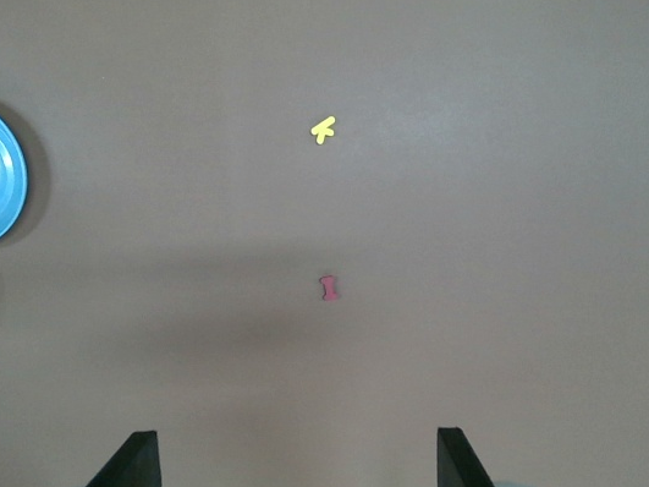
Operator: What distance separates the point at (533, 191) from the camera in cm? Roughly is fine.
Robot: 61 cm.
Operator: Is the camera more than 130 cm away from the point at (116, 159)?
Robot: No.
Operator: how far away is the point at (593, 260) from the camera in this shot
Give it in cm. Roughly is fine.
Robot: 62 cm.
